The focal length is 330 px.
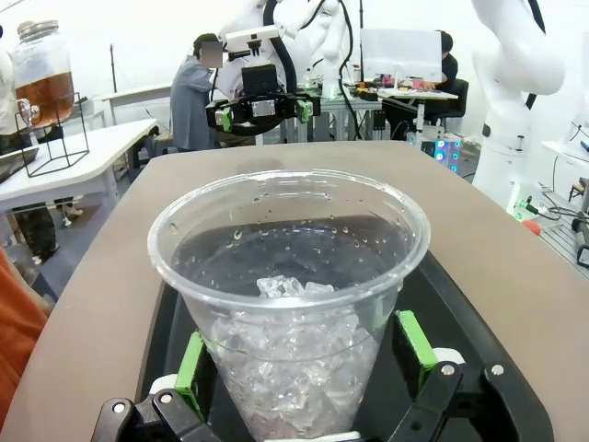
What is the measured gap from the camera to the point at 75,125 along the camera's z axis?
8.269ft

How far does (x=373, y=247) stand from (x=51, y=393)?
0.259 meters

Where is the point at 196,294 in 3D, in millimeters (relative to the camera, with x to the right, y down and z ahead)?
(-26, 14, 78)

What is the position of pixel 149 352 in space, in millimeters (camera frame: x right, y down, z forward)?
(-114, 84, 220)

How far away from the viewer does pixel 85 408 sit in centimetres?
18.3

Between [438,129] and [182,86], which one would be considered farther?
[438,129]

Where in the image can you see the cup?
(290, 276)

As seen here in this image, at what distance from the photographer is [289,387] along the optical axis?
0.333 feet

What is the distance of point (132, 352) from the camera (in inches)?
9.26

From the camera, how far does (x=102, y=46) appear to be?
9.431 feet

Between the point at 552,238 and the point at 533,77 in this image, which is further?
the point at 552,238

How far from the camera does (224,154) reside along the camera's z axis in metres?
0.670

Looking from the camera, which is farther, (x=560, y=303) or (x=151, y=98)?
(x=151, y=98)

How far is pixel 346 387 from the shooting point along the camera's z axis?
109 mm

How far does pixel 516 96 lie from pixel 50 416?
0.845 metres

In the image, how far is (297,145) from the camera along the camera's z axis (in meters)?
0.709

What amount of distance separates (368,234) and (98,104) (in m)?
3.984

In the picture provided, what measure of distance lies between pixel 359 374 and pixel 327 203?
71mm
